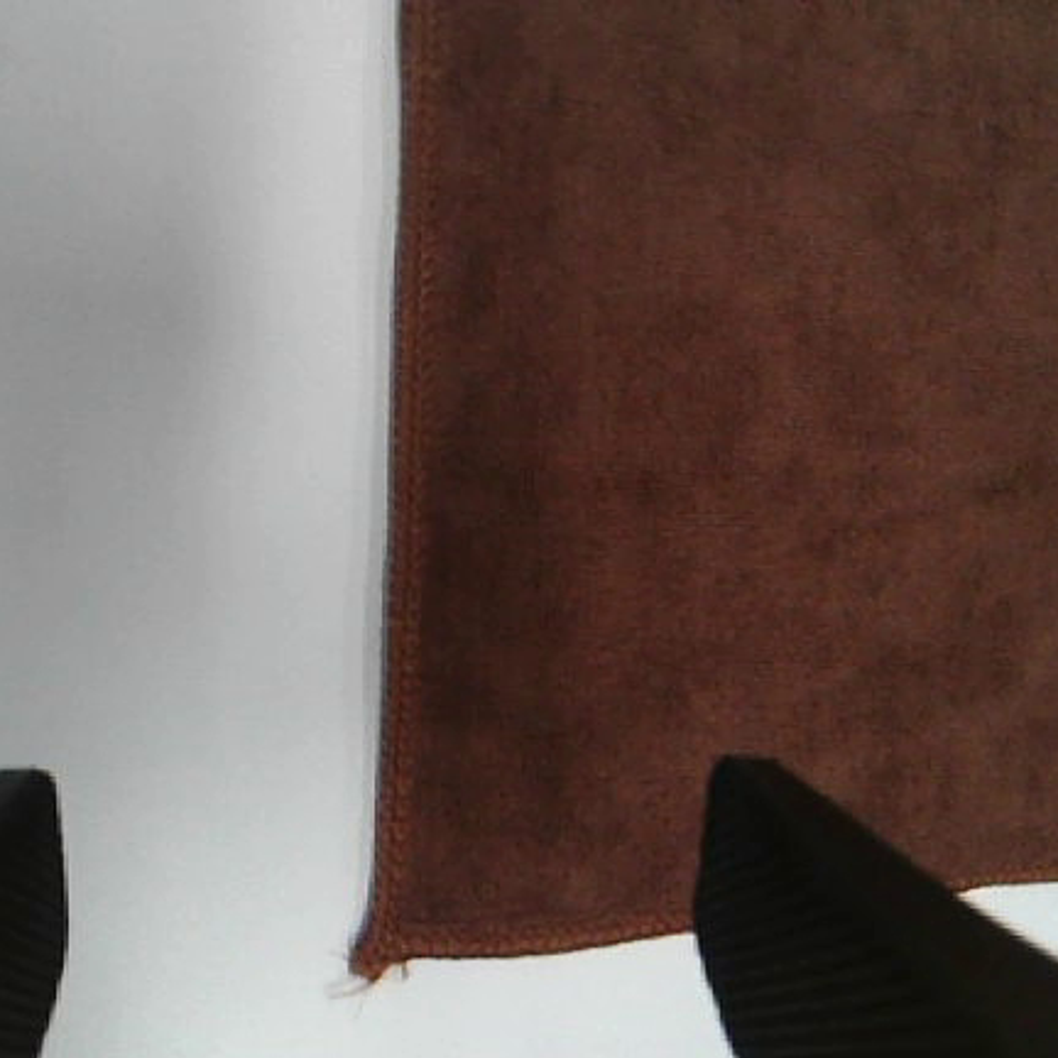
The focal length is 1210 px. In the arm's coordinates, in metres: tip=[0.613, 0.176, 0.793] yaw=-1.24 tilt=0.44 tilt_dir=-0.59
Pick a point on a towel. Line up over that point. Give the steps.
Towel: at (775, 442)
Going straight down, the gripper lands at: (213, 696)
Gap right in the image ≈ 0.101 m
Gap up in the image ≈ 0.039 m
Image right, in the arm's axes = (cos(yaw), sin(yaw)) = (cos(-1.24), sin(-1.24)) = (0.325, -0.946)
Image up, in the arm's axes = (-sin(yaw), cos(yaw)) = (0.946, 0.325)
Move = gap right × image right + gap up × image up = 0.101 × (0.325, -0.946) + 0.039 × (0.946, 0.325) = (0.070, -0.083) m
New position = tip + move = (0.613, 0.176) + (0.070, -0.083) = (0.683, 0.093) m
Length of the move = √(0.070² + (-0.083)²) = 0.109 m
Lined up before the move (within 0.02 m)? 0.109 ≥ 0.02, so no
